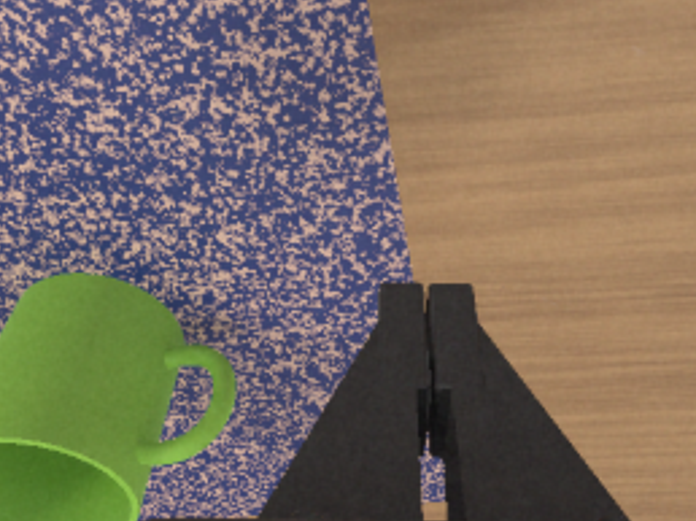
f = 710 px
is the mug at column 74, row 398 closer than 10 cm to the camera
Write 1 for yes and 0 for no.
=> 0
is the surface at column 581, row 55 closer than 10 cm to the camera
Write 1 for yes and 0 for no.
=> 0
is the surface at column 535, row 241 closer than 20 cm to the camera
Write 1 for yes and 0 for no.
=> 0
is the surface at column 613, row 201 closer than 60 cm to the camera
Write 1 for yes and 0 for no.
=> 1
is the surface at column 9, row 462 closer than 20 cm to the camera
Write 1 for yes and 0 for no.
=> 0
